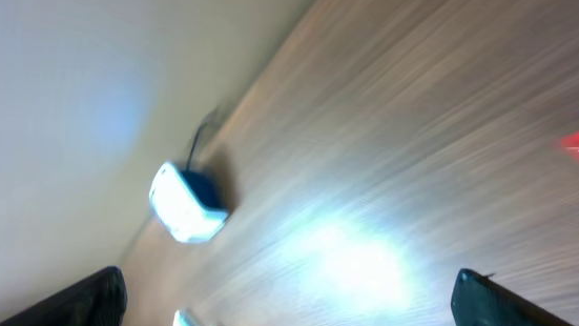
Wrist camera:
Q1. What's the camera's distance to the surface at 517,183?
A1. about 27.3 centimeters

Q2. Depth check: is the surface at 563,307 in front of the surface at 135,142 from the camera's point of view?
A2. yes

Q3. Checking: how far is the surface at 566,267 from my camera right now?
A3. about 25.2 centimeters

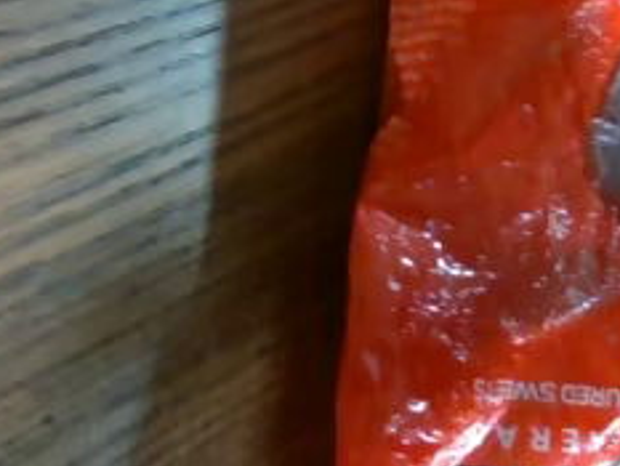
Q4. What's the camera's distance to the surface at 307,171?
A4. about 11.5 centimeters

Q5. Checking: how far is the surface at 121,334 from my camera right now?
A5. about 10.2 centimeters

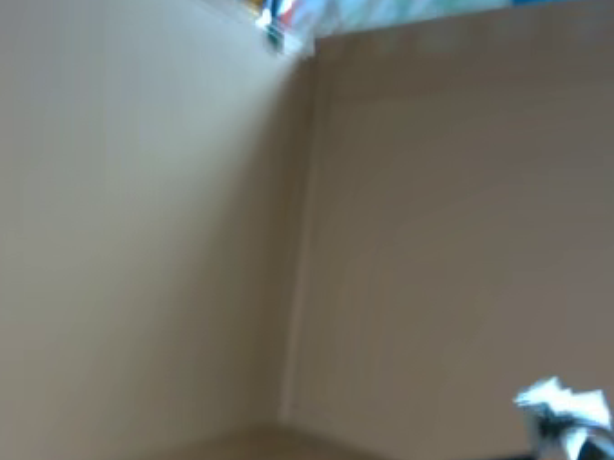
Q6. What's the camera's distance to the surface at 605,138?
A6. about 90.8 centimeters

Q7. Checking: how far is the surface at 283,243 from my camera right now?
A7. about 114.5 centimeters

